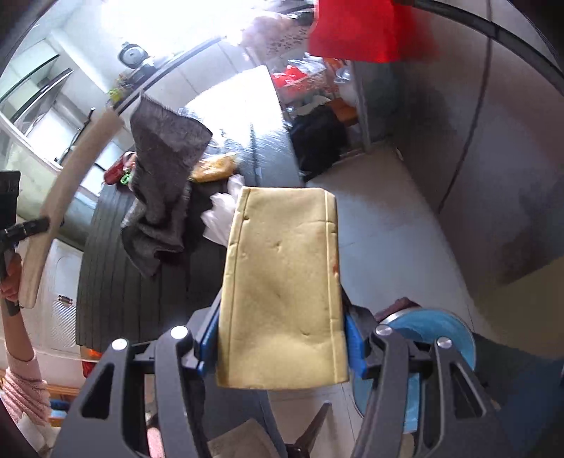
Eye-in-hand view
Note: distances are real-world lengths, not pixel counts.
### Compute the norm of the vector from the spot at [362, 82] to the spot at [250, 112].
It comes to 0.702 meters.

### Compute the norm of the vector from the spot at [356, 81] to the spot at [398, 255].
It comes to 0.823 meters.

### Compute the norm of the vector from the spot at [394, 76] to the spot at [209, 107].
It comes to 0.807 meters.

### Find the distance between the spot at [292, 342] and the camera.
It's 0.085 meters away.

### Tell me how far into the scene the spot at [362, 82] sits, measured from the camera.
Around 0.780 meters.

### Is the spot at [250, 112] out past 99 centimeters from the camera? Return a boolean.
False

